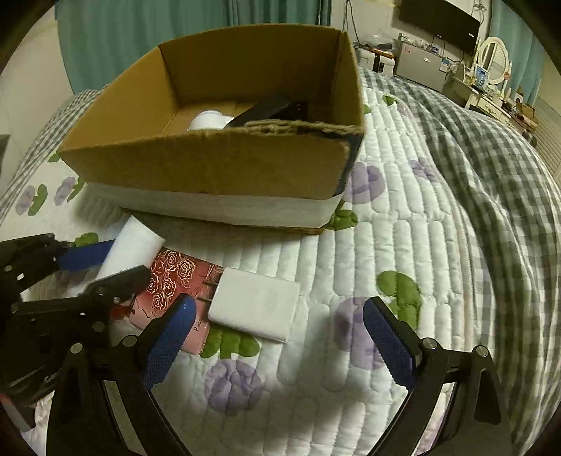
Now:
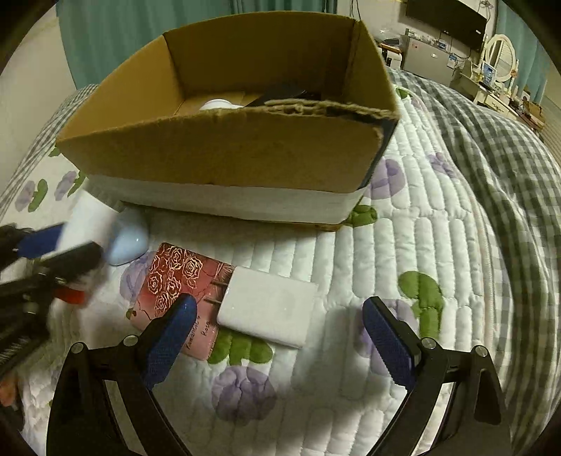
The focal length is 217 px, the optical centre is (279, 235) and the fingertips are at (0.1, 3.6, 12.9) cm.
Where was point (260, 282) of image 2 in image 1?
[248, 282]
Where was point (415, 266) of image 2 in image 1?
[393, 266]
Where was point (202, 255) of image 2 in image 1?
[195, 257]
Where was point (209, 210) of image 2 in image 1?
[202, 216]
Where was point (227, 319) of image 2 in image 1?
[217, 315]
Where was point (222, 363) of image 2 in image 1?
[213, 357]
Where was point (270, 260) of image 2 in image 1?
[258, 262]
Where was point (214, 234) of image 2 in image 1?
[210, 237]
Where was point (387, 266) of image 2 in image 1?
[365, 266]
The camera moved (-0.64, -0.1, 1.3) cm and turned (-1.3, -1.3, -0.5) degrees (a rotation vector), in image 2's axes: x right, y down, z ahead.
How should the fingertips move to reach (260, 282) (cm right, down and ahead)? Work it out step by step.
In image 1: (248, 282)
Lens distortion: small
Corrected for the turn = (248, 282) rotated by (1.3, 1.3, 0.5) degrees = (253, 276)
Shift in x = 253 − 260 = -7 px, too small to triangulate
Estimated depth ≈ 12.4 cm
Right of the camera = (x − centre x) × depth / focal length = (260 − 279) × 12.4 / 217 = -1.1 cm
Down from the camera = (y − centre y) × depth / focal length = (282 − 235) × 12.4 / 217 = 2.7 cm
Offset = (right, down, depth) − fingertips = (-1.1, 2.7, 12.4) − (0.1, 3.6, 12.9) = (-1.2, -0.9, -0.5) cm
Would closing now pinch that exact spot? maybe
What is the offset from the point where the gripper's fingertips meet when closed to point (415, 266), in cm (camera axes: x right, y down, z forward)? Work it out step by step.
In image 1: (393, 266)
Lens distortion: too large to triangulate
Estimated depth ≈ 12.1 cm
Right of the camera ≈ 8.9 cm
Down from the camera ≈ 2.0 cm
Offset = (right, down, depth) − fingertips = (8.9, 2.0, 12.1) − (0.1, 3.6, 12.9) = (8.8, -1.6, -0.8) cm
Would closing now pinch that exact spot? no
